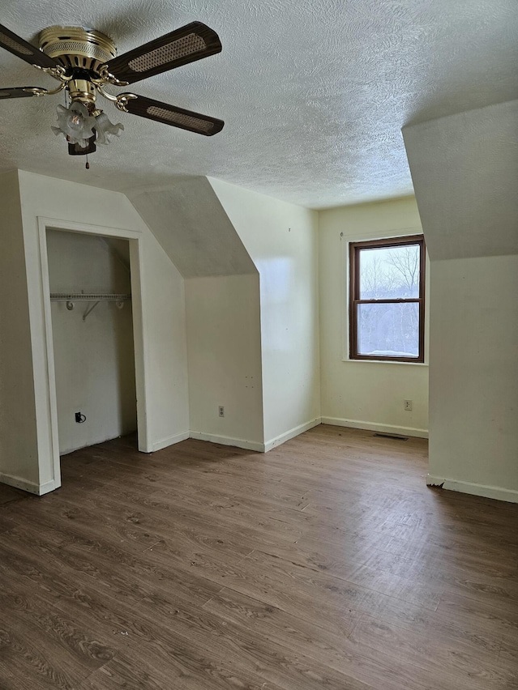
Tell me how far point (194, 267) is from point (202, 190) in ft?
3.15

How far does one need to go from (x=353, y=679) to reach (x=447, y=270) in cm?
261

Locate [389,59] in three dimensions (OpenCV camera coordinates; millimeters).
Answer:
(534, -1169, 1825)

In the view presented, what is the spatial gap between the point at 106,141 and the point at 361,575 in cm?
240

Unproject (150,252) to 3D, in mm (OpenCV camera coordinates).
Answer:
(-1040, -889, 4268)

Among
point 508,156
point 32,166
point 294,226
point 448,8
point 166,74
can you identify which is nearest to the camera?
point 448,8

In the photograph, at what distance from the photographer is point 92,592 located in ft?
7.37

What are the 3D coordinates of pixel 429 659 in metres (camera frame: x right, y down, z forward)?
(0.68, 1.25, 1.78)

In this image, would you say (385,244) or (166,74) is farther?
(385,244)

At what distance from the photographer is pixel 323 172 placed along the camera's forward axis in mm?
3446

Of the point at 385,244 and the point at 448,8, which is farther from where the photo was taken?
the point at 385,244

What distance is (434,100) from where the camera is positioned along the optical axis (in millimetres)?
2224

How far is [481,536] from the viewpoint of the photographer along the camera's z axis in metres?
2.66

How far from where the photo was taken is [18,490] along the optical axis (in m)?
3.51

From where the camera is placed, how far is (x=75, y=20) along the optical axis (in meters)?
1.55

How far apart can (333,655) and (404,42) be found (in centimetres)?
244

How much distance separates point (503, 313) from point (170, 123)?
2494 mm

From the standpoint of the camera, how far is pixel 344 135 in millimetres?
2654

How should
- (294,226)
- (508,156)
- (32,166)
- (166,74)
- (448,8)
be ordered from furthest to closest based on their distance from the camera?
(294,226) → (32,166) → (508,156) → (166,74) → (448,8)

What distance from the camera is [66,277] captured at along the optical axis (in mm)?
4384

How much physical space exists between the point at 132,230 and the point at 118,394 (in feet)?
5.98

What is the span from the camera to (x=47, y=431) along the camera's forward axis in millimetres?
3427

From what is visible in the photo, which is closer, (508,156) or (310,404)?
(508,156)
